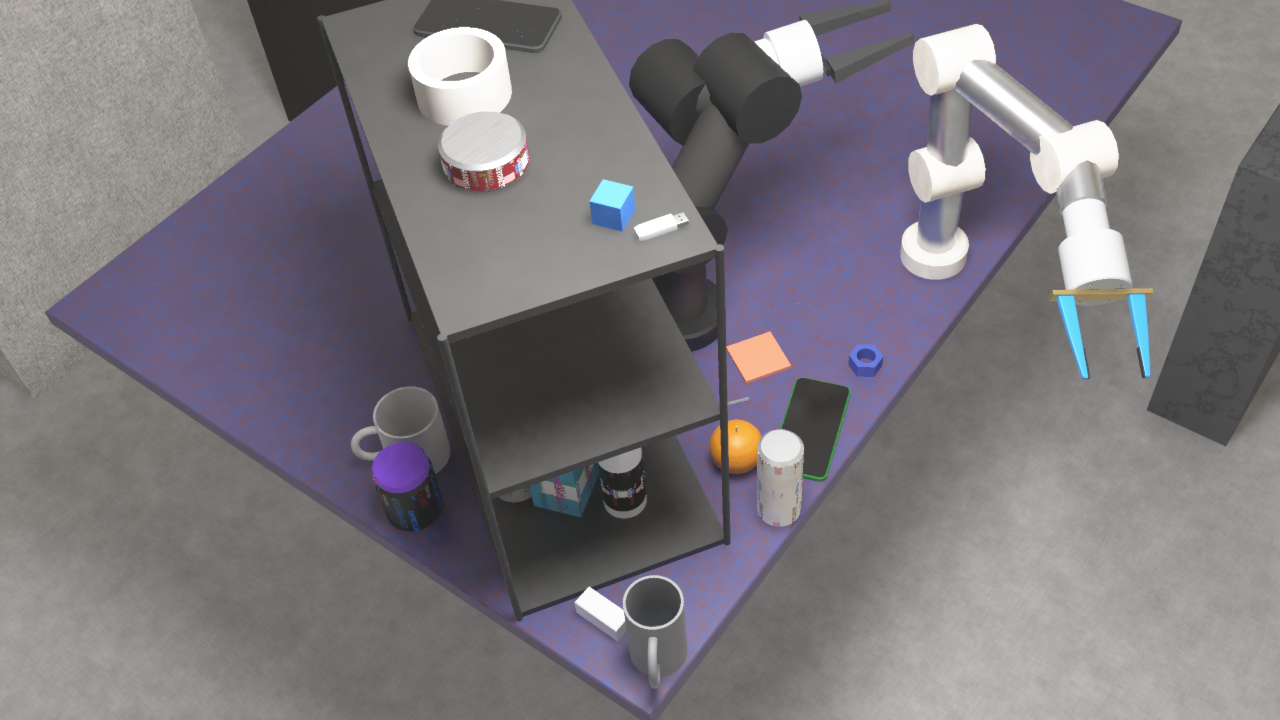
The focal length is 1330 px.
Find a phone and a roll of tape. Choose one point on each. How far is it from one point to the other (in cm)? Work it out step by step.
Phone: pixel (493, 19), depth ≈ 144.4 cm
Roll of tape: pixel (459, 59), depth ≈ 138.9 cm
Gap across the image ≈ 6.3 cm
Depth gap = 144.4 - 138.9 = 5.5 cm
Total distance = √(gap across the image² + depth gap²) = √(6.3² + 5.5²) = 8.4 cm
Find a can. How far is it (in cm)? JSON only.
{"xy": [779, 477], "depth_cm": 152.8}
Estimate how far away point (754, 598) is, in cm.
250.0
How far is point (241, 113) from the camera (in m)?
3.510
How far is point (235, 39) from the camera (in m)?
3.720
